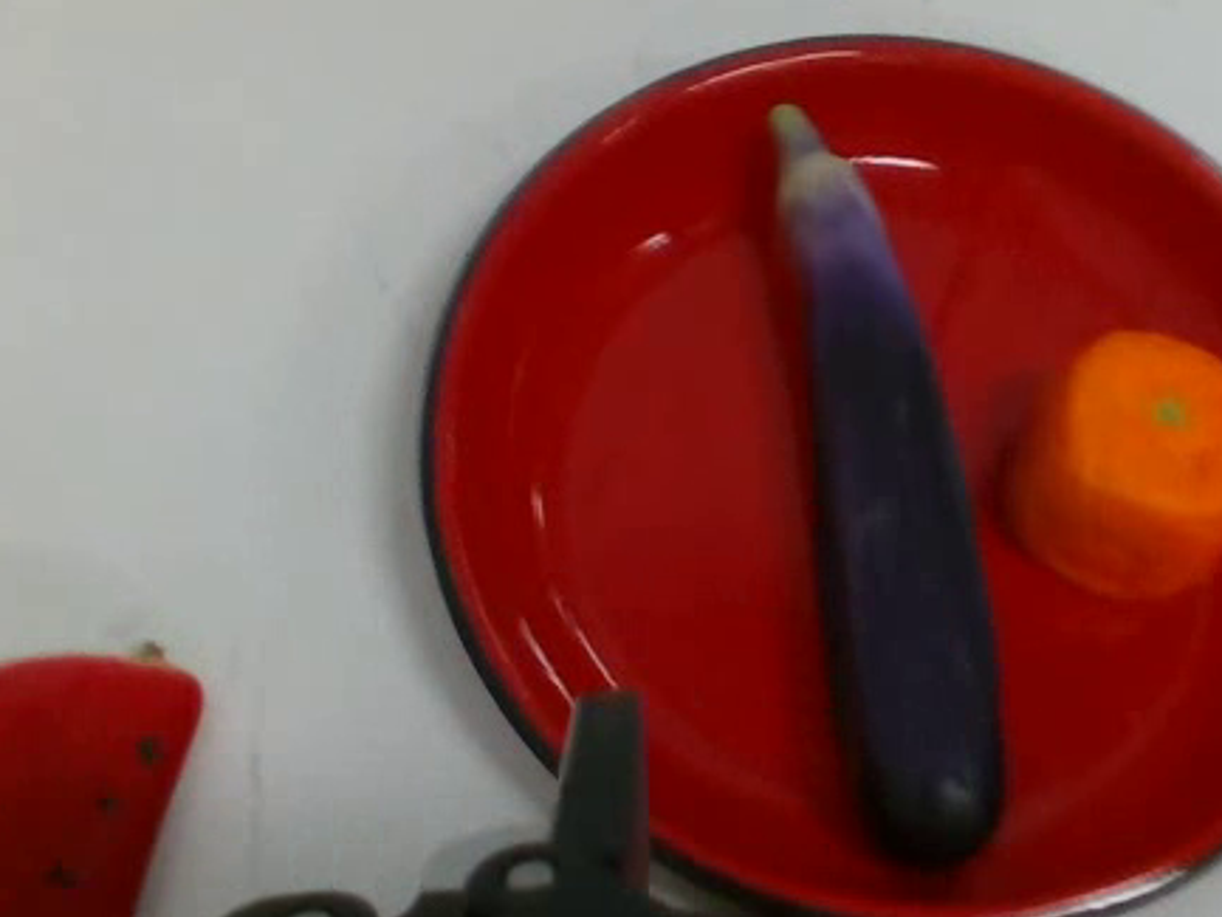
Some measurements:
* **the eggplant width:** 3.5 cm
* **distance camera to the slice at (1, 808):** 37.5 cm
